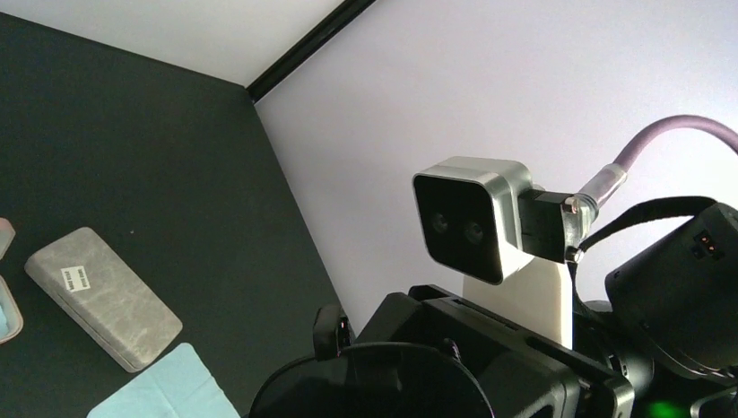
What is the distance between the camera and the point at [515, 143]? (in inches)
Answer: 27.0 in
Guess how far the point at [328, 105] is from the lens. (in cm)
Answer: 85.0 cm
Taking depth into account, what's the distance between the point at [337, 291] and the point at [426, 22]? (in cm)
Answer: 57.9 cm
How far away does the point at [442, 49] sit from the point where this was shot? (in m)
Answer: 0.734 m
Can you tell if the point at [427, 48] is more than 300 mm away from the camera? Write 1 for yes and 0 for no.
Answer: 1
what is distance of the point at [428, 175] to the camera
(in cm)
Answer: 15.2 cm
